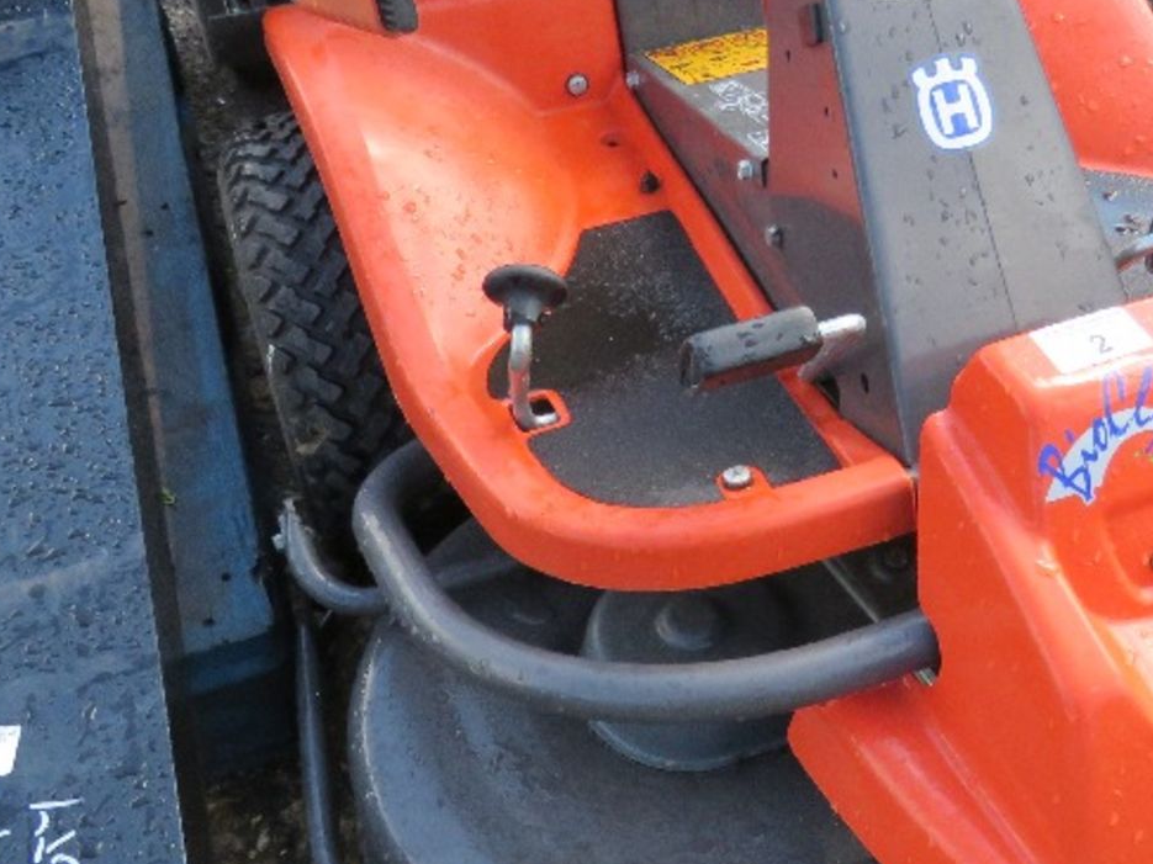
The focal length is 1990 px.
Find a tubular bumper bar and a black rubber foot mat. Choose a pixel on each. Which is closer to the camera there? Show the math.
Tubular bumper bar: at (847, 651), depth ≈ 139.7 cm
Black rubber foot mat: at (646, 386), depth ≈ 167.6 cm
Comparison: 139.7 < 167.6
Closer to the camera: tubular bumper bar
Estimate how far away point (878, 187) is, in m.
1.45
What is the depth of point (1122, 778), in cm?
129.2
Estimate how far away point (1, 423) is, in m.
1.85
